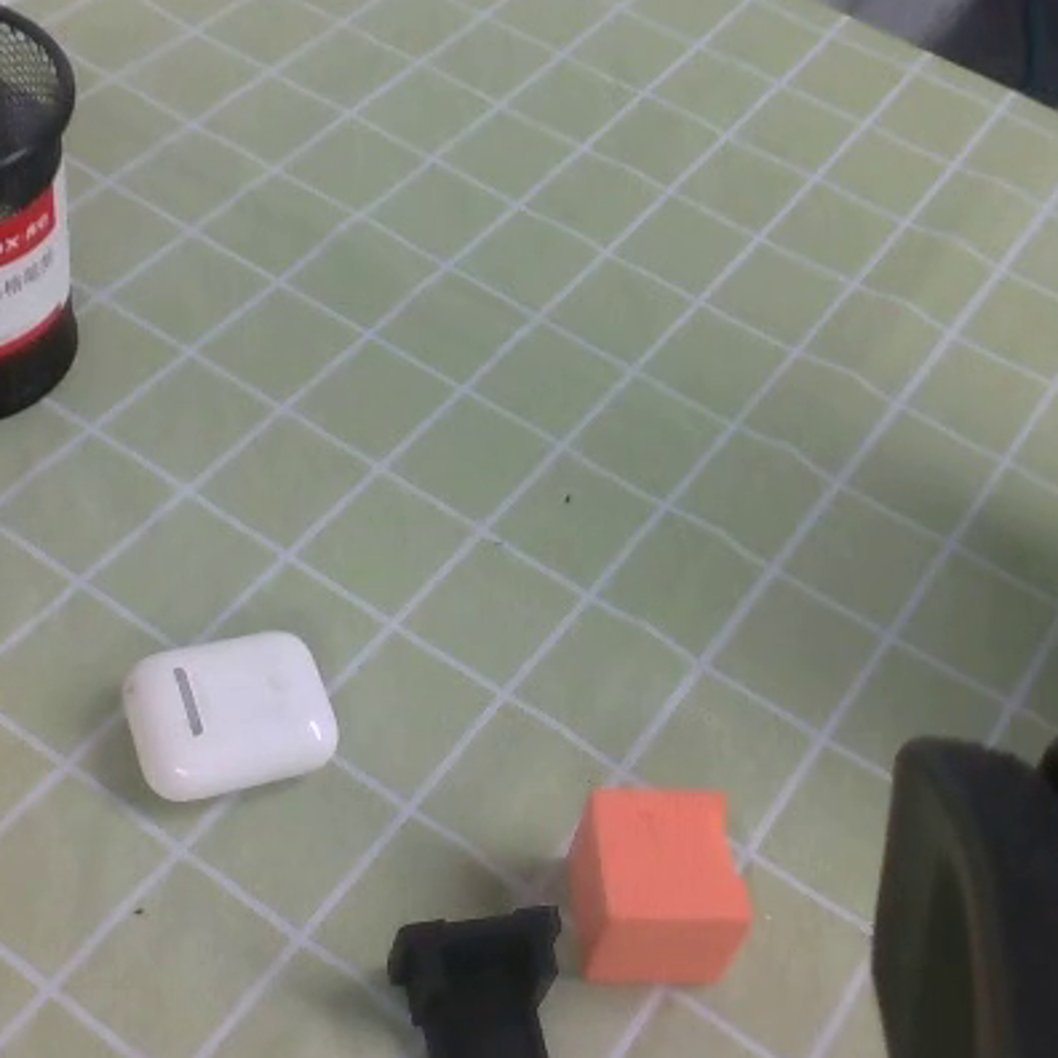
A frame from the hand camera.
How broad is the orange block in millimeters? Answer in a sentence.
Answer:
The physical width of the orange block comes out to 48 mm.
